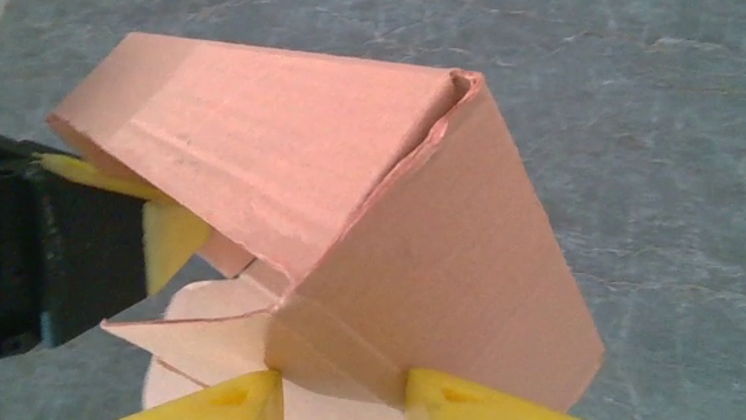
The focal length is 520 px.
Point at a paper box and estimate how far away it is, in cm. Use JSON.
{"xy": [385, 246], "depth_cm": 8.4}
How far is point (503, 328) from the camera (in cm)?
11.2
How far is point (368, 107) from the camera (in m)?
0.091
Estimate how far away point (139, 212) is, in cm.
17.5
